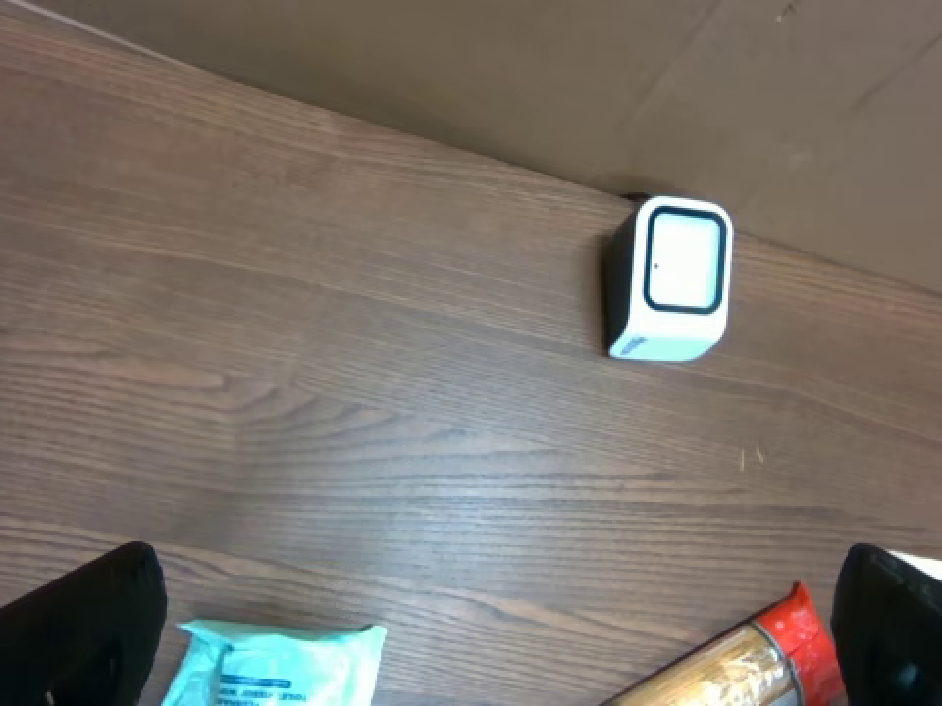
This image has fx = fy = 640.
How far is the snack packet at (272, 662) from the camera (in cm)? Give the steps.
Physical size ≈ 12.4 cm
Opposite edges: (183, 662), (377, 662)
Size in the image = 377 - 183 = 194 px
Depth = focal length × physical size / size in the image = 640 × 12.4 / 194 = 40.9 cm
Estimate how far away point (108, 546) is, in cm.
42.6
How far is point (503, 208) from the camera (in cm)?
58.1
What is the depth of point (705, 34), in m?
0.431
